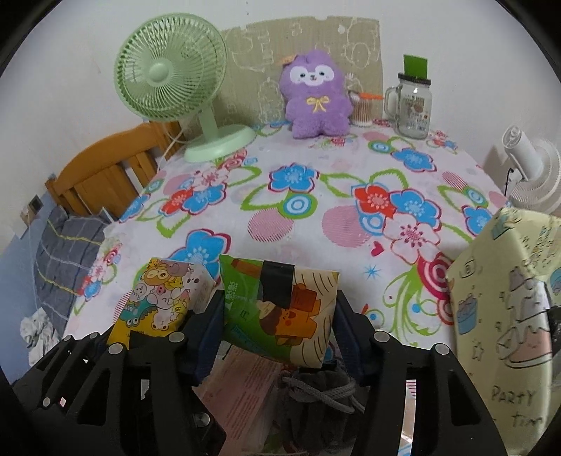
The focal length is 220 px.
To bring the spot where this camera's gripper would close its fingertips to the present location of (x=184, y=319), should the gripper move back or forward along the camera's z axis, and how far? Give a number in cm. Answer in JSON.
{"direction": "back", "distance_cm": 2.0}

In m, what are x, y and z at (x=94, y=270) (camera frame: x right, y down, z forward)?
(-0.297, 0.048, 0.251)

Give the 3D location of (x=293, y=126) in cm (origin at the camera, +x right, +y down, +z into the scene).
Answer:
(3.0, -23.5, 39.9)

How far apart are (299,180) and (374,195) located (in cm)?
10.8

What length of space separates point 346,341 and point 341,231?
15.7 cm

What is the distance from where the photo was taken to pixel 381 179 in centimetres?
27.6

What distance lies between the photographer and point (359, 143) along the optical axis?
1.181 feet

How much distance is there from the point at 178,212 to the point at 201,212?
0.045m

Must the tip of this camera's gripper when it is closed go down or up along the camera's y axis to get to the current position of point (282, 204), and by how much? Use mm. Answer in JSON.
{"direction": "up", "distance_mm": 82}

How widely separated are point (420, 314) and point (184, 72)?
43.8cm

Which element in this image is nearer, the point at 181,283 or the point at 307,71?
the point at 181,283

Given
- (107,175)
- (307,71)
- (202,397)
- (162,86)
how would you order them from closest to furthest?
(202,397), (162,86), (307,71), (107,175)

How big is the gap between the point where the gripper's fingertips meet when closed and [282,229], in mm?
121

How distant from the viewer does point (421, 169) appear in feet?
0.924

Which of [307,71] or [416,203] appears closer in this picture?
[416,203]

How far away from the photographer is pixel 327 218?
0.790 ft

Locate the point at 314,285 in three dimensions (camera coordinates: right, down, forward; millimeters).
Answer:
(18, 23, 108)

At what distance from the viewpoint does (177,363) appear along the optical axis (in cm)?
6.3

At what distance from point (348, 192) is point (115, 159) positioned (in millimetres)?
756

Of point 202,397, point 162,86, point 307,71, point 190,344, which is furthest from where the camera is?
point 307,71

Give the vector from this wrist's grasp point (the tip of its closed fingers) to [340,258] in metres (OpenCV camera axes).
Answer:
(0.058, -0.019, 0.074)

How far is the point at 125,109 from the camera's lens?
0.454 metres

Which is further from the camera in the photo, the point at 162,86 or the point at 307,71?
the point at 307,71

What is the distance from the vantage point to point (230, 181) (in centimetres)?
33.4

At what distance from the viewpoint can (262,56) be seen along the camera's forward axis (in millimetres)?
377

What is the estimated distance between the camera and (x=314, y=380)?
0.347 ft
